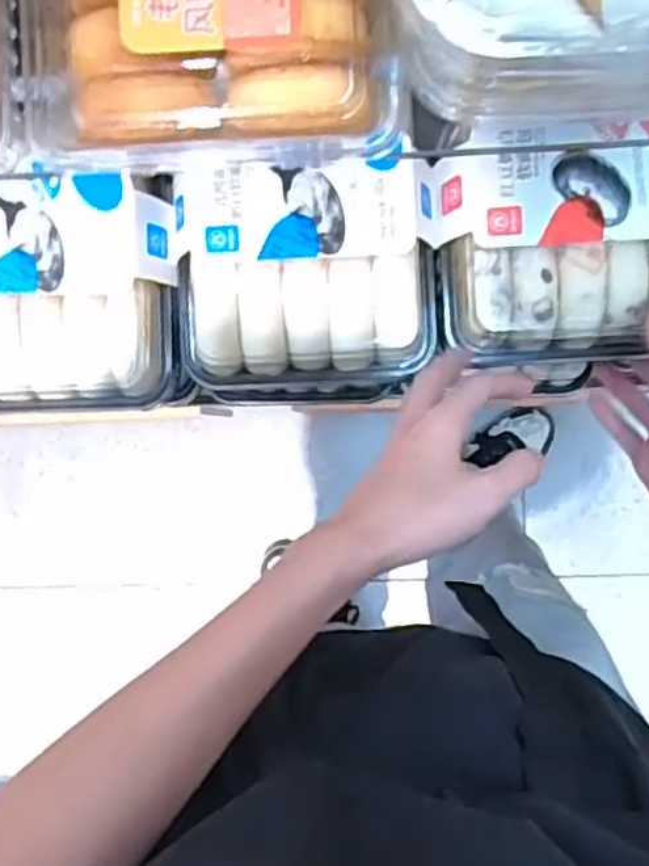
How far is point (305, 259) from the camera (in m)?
0.466
